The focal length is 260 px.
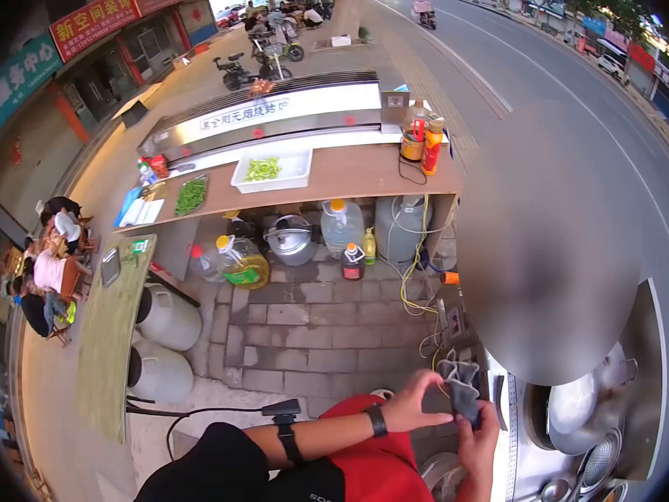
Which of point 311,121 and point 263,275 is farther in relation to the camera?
point 263,275

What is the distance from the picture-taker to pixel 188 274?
165.9 cm

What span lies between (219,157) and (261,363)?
3.889 ft

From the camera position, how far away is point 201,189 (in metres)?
1.057

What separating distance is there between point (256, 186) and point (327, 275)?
832mm

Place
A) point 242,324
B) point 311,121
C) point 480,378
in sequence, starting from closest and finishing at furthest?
1. point 480,378
2. point 311,121
3. point 242,324

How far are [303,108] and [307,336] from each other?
122.8cm

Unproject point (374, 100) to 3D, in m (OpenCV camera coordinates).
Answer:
(0.170, -0.664, 0.981)

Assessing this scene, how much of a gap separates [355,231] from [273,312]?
0.721 m

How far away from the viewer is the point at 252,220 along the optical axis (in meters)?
1.605

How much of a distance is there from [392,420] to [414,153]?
37.25 inches

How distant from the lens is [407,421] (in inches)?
13.93

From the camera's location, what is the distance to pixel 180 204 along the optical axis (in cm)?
104.7

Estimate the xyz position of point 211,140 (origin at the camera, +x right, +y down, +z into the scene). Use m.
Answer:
(-0.635, -0.563, 1.114)

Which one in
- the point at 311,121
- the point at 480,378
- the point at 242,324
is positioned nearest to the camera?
the point at 480,378

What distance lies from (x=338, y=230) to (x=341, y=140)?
601 mm

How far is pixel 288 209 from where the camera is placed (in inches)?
64.52

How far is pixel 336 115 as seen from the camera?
1.054 meters

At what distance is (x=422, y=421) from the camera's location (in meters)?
0.351

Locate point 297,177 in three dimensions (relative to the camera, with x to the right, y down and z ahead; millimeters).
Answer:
(-146, -287, 977)

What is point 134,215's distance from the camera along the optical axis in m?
1.057

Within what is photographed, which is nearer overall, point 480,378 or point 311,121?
point 480,378
